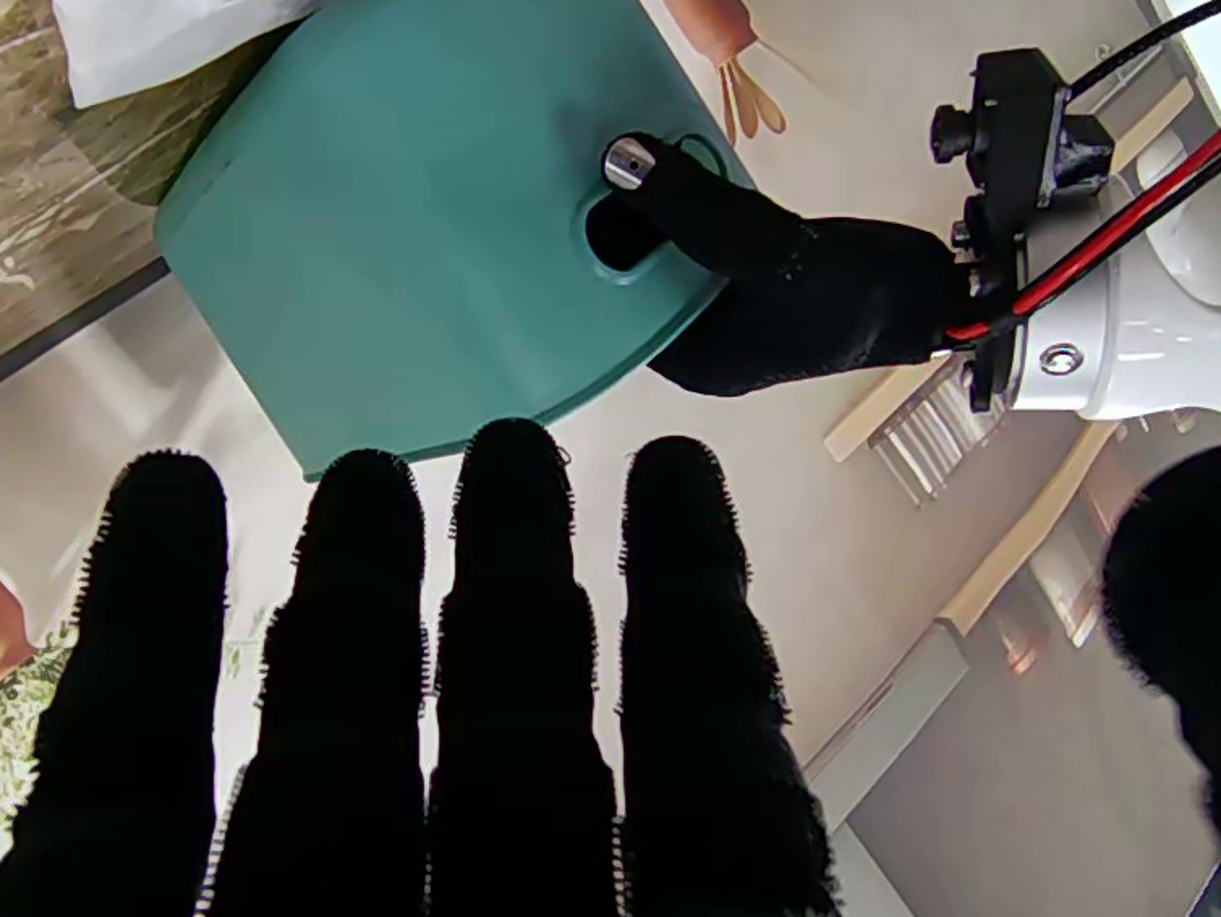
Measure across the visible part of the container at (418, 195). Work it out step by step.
Physical size ≈ 21.4 cm
Edges: (226, 352), (677, 61)
Apparent size = √((677 - 226)² + (352 - 61)²) = 537 px
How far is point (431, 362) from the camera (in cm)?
30.9
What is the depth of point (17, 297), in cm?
40.1
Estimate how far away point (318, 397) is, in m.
0.36
